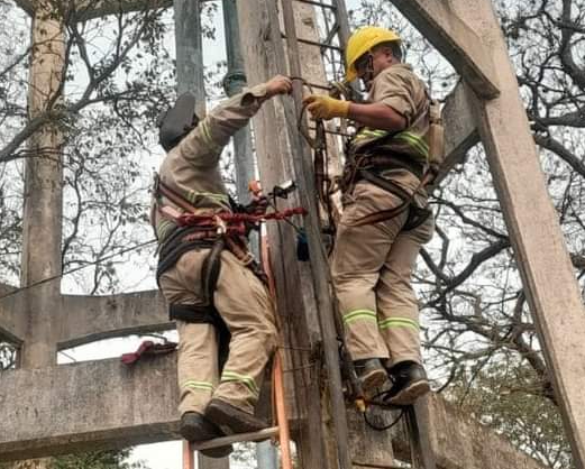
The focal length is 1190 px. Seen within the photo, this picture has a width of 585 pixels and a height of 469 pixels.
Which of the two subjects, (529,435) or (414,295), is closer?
(414,295)

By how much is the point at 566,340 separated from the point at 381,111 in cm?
309

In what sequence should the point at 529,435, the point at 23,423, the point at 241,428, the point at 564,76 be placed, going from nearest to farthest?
the point at 241,428, the point at 23,423, the point at 564,76, the point at 529,435

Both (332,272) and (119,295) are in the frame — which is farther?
(119,295)

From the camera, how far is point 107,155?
39.3ft

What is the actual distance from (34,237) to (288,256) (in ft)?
21.3

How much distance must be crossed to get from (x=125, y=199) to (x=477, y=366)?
3971 millimetres

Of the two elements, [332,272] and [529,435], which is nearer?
[332,272]

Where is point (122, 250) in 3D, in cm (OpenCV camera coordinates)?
(-177, 17, 1264)

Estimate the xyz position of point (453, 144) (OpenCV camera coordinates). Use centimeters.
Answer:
(123, -69, 905)

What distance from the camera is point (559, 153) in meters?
11.1

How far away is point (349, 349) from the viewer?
15.5 ft

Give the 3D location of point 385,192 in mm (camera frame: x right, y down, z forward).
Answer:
(390, -176, 4973)

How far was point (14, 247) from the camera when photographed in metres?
12.4

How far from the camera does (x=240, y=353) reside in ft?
15.3

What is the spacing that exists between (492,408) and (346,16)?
28.8 ft

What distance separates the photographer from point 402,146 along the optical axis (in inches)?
199

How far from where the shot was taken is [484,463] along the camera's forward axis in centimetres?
584

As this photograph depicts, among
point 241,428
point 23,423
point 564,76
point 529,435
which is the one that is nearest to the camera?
point 241,428

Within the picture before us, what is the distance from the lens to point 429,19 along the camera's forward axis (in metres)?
7.72

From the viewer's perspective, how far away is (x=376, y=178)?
16.4 feet

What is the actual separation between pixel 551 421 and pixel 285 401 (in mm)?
9334

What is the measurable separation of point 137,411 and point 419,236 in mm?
1460
